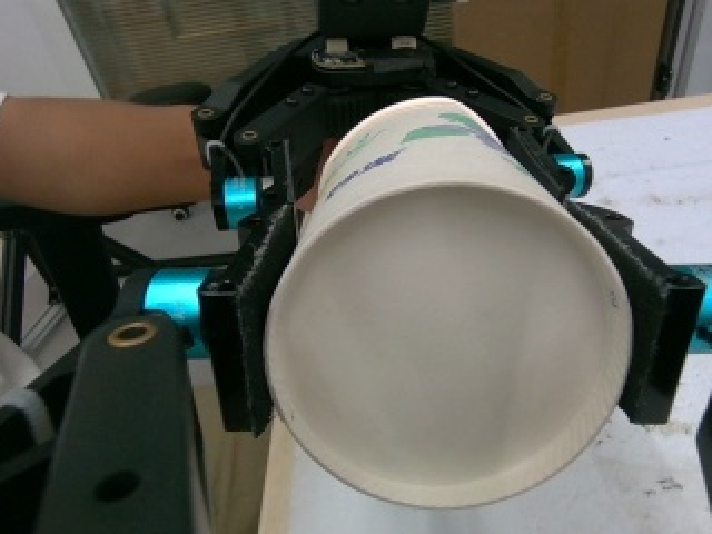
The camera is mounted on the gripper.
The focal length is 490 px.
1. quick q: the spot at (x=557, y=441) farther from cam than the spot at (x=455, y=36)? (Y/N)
N
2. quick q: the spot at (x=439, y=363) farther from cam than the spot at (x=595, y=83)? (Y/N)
N
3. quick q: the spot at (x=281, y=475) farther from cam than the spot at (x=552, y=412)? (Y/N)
Y
